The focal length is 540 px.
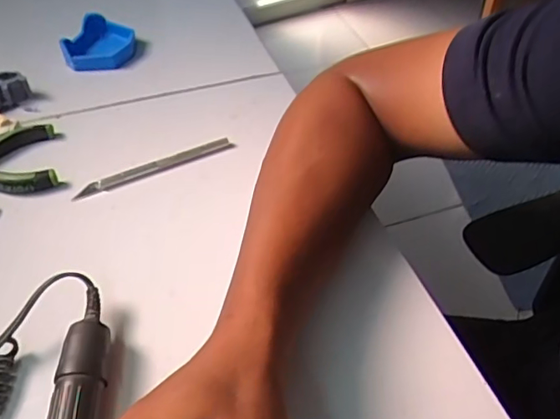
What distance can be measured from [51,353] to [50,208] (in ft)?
0.443

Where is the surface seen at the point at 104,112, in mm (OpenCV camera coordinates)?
(-170, -94, 520)

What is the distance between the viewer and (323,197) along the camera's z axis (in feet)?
1.137

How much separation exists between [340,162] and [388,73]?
0.285ft

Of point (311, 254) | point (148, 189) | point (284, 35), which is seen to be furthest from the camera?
point (284, 35)

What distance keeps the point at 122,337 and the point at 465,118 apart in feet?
0.850

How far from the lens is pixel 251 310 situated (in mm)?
282

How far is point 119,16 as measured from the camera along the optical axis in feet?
3.613

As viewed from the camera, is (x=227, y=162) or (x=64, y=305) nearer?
(x=64, y=305)

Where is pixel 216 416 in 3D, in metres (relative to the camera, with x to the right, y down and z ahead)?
(-0.027, 0.088, 0.230)

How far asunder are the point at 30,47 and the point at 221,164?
723 mm

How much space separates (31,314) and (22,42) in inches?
31.87

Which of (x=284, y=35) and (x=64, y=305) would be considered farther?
(x=284, y=35)

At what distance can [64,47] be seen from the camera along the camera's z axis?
0.549m

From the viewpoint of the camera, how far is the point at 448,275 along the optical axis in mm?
934

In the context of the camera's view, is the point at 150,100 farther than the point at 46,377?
Yes

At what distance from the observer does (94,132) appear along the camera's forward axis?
51.1 cm

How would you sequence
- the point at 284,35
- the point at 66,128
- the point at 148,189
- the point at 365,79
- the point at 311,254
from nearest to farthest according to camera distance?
the point at 311,254 → the point at 365,79 → the point at 148,189 → the point at 66,128 → the point at 284,35

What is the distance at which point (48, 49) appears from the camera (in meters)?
1.026

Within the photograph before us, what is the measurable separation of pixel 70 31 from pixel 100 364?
859mm

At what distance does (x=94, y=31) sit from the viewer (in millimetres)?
594

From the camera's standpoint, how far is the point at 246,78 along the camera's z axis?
21.40 inches

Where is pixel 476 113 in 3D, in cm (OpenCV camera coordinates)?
(12.3, -6.0, 33.5)
